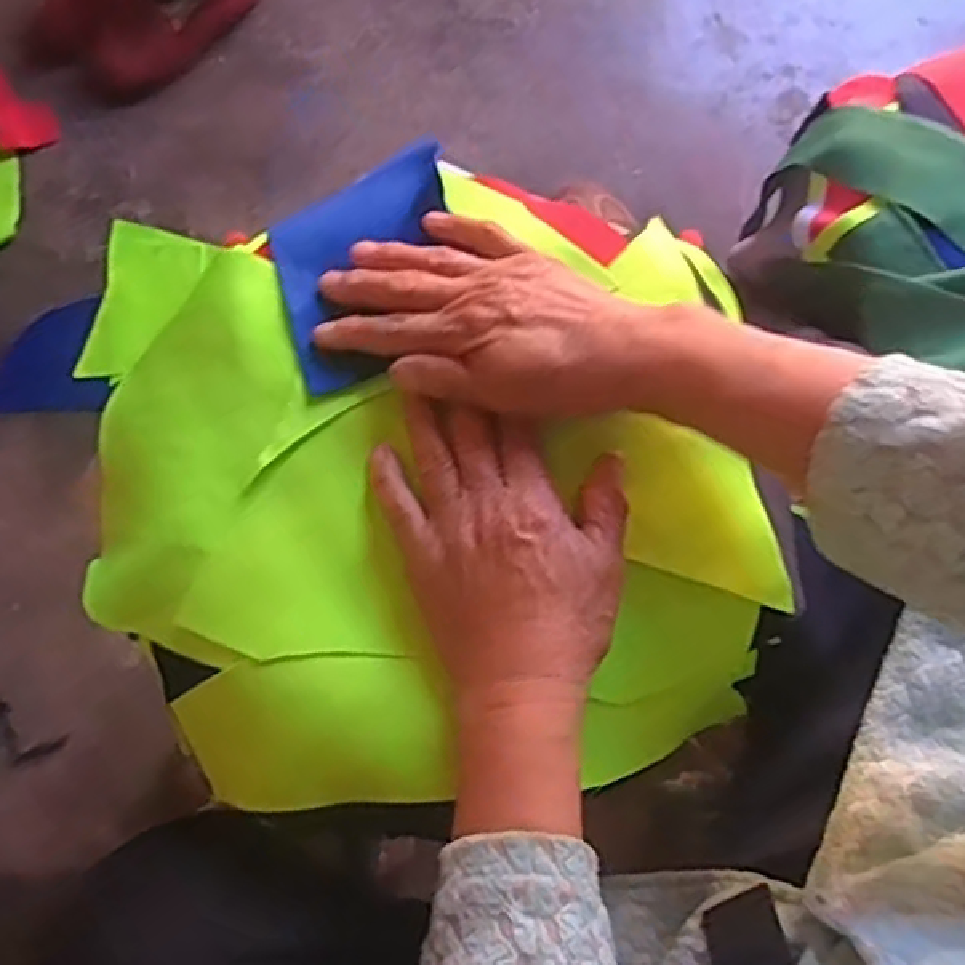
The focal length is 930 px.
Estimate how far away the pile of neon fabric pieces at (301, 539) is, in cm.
46.8
